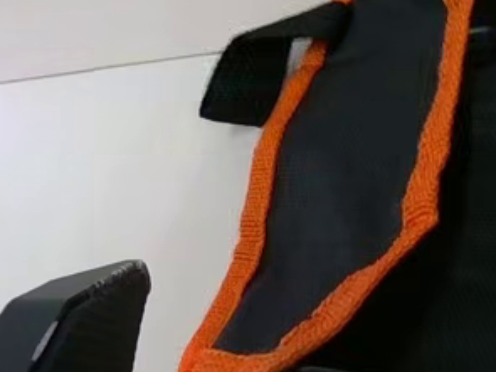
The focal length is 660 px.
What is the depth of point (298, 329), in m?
0.155
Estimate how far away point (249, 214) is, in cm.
18.8
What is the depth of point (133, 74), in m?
0.276
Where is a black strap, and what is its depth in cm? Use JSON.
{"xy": [251, 71], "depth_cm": 22.0}
